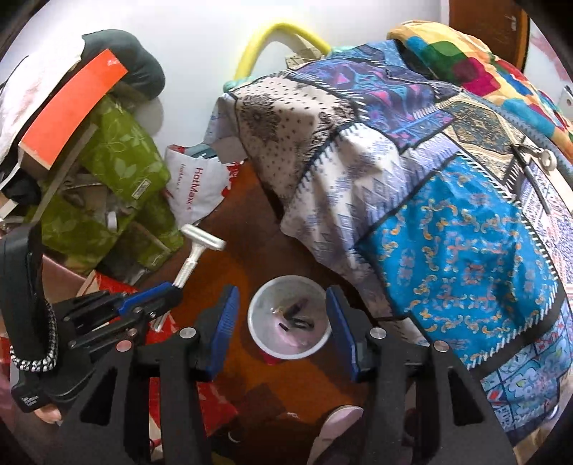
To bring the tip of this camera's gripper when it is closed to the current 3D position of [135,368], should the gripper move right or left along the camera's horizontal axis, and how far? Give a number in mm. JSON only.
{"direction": "left", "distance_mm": 54}

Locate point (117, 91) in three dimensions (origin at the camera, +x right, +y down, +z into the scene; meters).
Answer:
(-0.522, -0.467, 0.448)

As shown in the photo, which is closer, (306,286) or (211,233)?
(306,286)

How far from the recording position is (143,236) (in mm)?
650

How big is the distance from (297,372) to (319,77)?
0.680 meters

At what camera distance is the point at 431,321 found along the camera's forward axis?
20.3 cm

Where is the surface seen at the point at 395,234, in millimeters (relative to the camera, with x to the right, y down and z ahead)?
(132, -2, 228)

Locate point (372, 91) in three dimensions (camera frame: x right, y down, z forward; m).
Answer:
(0.127, -0.199, 0.235)

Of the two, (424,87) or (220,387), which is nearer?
(424,87)

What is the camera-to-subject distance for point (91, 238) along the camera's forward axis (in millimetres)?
430

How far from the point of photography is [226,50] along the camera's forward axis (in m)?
0.669

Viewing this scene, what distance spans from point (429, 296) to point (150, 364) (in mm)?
262

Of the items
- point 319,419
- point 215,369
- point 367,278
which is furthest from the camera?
point 319,419

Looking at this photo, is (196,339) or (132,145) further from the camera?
(132,145)

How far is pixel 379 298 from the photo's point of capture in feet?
0.883

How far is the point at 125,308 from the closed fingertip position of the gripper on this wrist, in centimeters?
12.6

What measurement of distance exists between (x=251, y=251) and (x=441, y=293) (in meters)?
0.602

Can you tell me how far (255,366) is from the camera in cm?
56.7

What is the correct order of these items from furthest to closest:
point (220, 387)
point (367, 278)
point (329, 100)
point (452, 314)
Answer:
point (220, 387) > point (367, 278) > point (329, 100) > point (452, 314)

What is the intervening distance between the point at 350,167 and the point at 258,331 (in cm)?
38.7

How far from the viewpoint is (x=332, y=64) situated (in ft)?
0.958

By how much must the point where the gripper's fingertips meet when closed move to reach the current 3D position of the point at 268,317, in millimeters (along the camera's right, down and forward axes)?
(-31, 176, 424)

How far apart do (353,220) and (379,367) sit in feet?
0.713

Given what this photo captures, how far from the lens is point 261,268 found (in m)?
0.694

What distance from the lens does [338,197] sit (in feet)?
0.829

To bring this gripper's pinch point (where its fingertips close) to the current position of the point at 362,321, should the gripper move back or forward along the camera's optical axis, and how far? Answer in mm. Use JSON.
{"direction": "back", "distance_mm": 44}

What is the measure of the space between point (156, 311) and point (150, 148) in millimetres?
492
